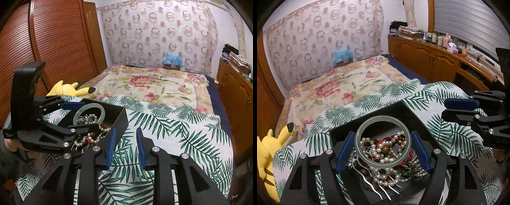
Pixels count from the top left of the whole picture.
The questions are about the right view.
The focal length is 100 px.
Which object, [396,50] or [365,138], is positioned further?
[396,50]

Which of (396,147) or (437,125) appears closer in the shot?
(396,147)

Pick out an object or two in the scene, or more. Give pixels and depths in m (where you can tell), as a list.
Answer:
- pale green jade bangle (382, 118)
- black box (416, 121): 0.139 m
- silver hair fork (370, 184): 0.104 m
- wooden sideboard (430, 58): 1.103 m

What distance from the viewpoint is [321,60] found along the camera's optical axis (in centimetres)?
134.7

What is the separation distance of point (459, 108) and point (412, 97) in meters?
0.137

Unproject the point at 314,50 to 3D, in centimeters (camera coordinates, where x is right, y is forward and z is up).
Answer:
(-119.3, 116.6, 99.2)

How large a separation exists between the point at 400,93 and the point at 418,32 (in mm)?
1407

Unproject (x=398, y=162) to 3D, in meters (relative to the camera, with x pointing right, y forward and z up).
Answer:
(0.018, 0.101, -0.066)

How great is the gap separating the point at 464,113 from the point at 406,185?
131mm

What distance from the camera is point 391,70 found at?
37.68 inches

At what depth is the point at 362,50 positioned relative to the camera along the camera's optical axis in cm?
162.0

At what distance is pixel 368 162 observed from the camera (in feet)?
0.315

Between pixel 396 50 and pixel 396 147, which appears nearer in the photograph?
pixel 396 147

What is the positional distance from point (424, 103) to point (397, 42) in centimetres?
179.7

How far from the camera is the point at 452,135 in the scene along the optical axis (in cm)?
16.7

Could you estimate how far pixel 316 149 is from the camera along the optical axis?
0.157 meters

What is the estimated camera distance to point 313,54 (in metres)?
1.185

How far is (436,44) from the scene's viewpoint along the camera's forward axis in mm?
1110
